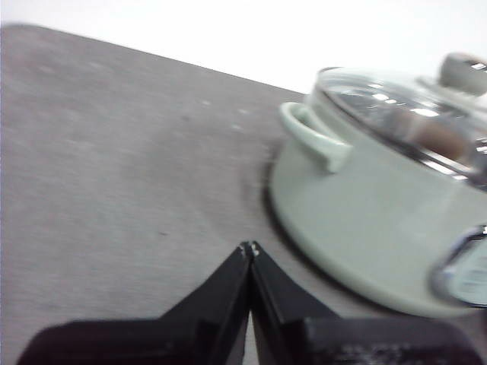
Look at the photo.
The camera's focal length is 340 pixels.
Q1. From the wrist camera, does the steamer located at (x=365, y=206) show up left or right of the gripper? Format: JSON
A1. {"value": "right"}

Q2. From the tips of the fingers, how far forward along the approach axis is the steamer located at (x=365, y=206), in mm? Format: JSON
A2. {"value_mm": 116}

